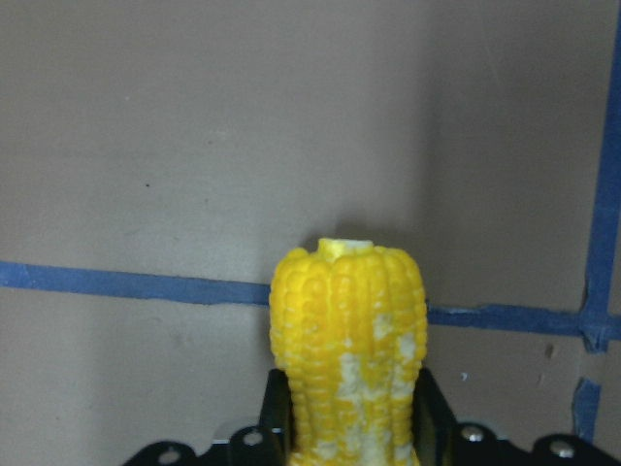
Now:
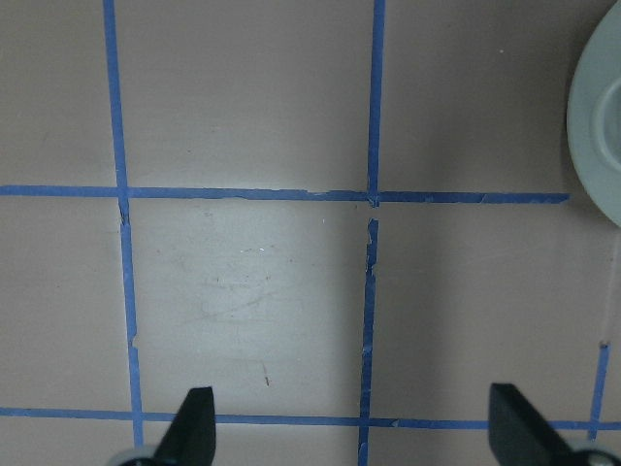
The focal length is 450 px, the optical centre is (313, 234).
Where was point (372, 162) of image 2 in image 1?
[601, 242]
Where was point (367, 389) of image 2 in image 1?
out of view
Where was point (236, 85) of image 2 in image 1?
[274, 32]
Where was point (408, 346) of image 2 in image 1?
out of view
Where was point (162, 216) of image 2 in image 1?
[71, 337]
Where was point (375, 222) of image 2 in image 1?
[596, 391]
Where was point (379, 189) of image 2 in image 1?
[614, 310]
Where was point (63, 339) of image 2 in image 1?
out of view
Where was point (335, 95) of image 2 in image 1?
[522, 69]
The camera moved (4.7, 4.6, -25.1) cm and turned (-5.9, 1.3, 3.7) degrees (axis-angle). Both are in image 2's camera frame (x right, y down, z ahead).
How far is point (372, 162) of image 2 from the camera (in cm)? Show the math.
In image 1: (601, 242)
Lens distortion: small
Corrected for the turn = (601, 242) rotated by (5.9, -1.3, -3.7) degrees = (587, 178)
Disparity in x = 587 − 372 = 215 px
Pixels from centre = 587 − 313 = 274 px
Depth = (focal length × move right − pixels from centre × move ahead) / disparity = (450 × 4.7 − 274 × (-25.1)) / 215 = (2115 − (-6877.4)) / 215 = 8992.4 / 215 = 41.8 cm
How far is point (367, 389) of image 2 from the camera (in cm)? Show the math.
In image 1: out of view, so can't triangulate
Estimated depth ≈ 46.4 cm
